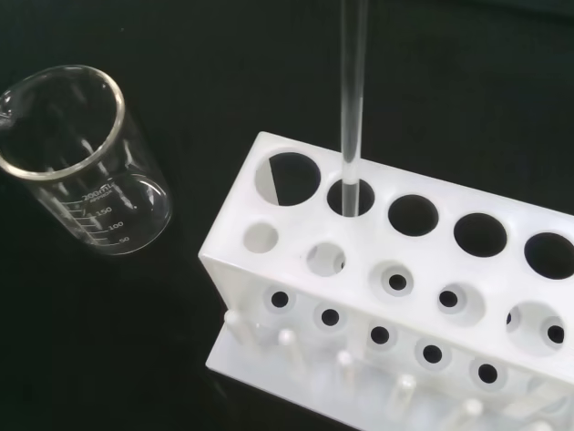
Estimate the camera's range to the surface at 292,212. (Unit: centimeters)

That's 24.6 centimeters.

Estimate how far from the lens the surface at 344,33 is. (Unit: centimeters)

Roughly 18.1 centimeters.

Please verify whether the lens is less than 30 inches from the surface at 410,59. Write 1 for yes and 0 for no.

1

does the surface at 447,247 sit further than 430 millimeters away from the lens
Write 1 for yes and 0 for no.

0

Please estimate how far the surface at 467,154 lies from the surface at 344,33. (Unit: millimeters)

I get 201 millimeters.

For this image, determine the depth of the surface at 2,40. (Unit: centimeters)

Around 44.0 centimeters.

